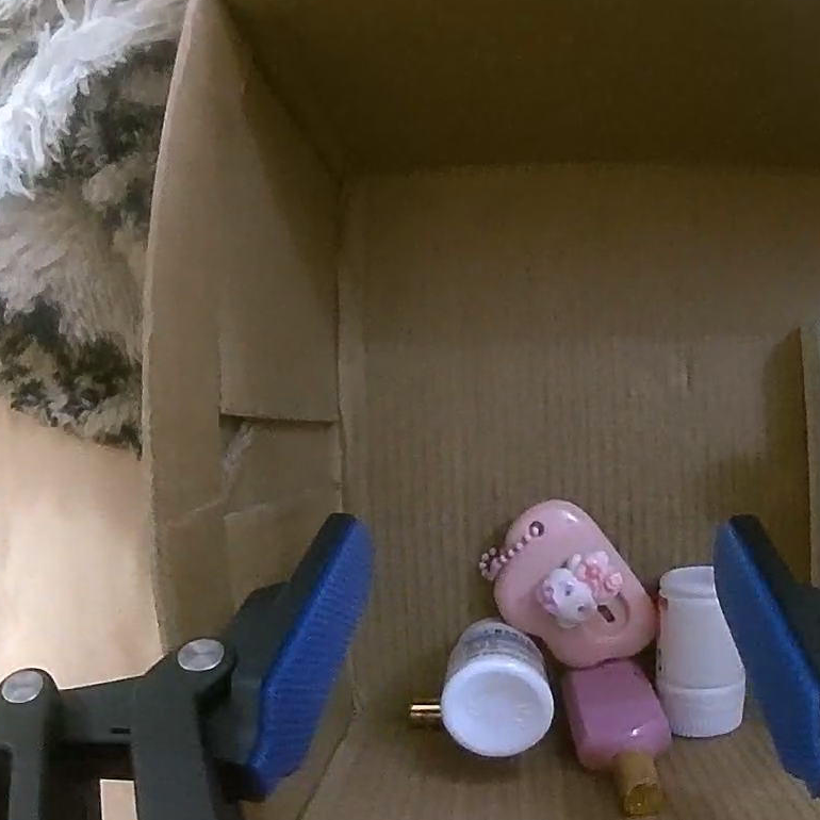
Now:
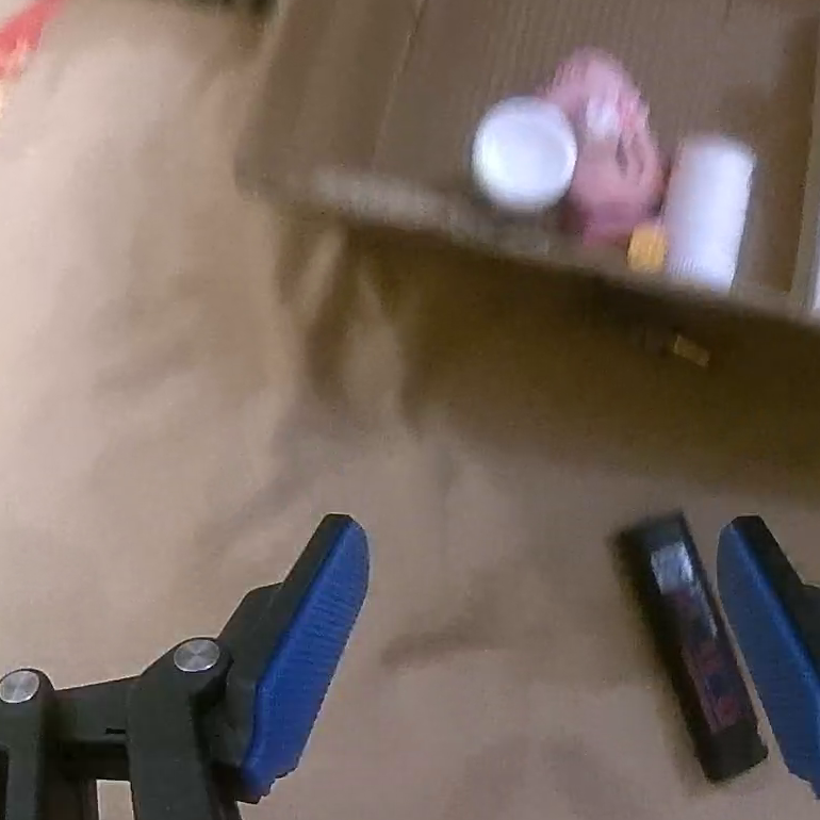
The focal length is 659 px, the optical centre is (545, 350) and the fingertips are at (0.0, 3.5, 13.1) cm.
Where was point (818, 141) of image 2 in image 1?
[818, 502]
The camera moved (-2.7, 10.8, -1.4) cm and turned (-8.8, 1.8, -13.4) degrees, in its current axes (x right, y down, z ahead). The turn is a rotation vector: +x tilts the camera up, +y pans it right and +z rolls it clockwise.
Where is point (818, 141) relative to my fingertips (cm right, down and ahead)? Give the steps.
Same point in image 1: (818, 502)
Lens distortion: too large to triangulate
Depth by eye ≈ 20.7 cm
Right of the camera ≈ 9.5 cm
Down from the camera ≈ -7.3 cm
Offset = (right, down, depth) − fingertips = (9.5, -7.3, 20.7) − (0.0, 3.5, 13.1) = (9.5, -10.8, 7.6) cm
Between the fingers? no
